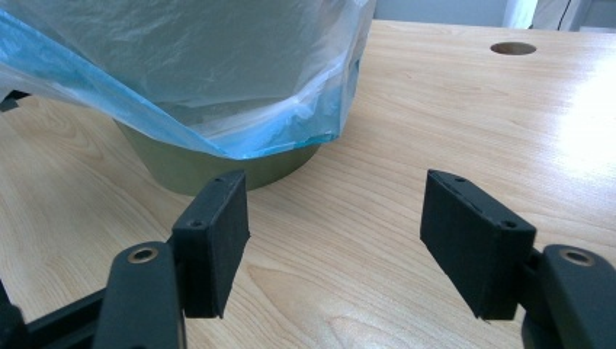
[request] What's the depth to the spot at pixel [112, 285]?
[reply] 6 centimeters.
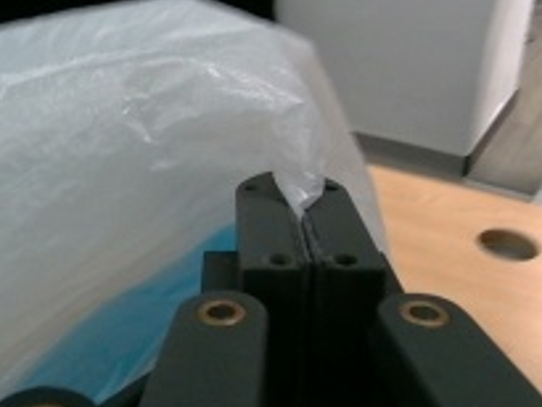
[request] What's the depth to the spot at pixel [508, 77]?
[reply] 220 centimeters.
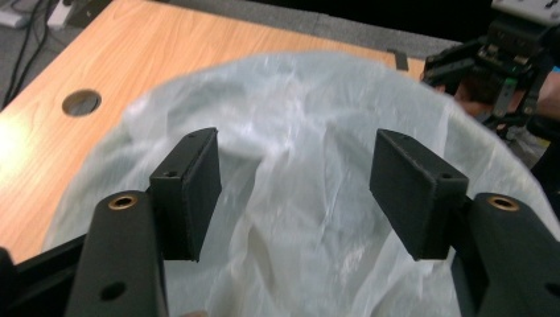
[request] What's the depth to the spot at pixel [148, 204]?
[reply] 7 centimeters.
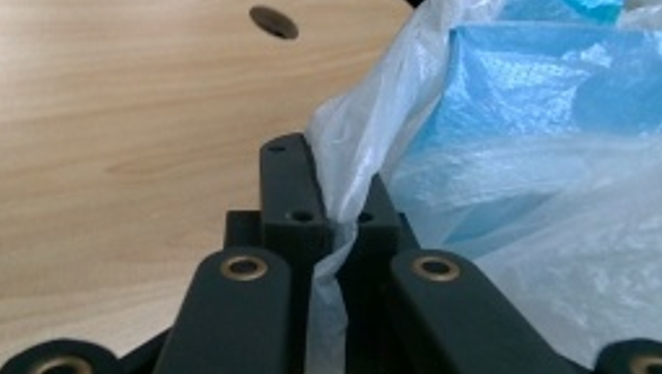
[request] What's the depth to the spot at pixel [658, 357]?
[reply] 6 centimeters.
